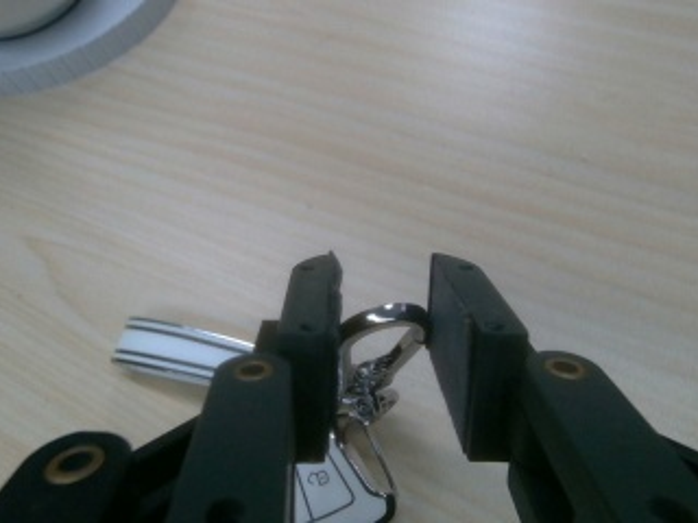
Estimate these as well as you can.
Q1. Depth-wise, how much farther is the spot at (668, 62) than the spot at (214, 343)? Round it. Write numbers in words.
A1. five centimetres

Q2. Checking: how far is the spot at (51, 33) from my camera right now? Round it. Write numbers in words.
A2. twenty-five centimetres

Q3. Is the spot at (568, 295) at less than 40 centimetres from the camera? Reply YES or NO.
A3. YES

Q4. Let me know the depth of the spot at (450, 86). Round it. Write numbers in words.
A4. twenty-two centimetres

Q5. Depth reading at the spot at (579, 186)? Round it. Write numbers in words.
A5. twenty centimetres

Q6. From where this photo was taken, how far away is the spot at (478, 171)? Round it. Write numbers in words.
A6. twenty centimetres

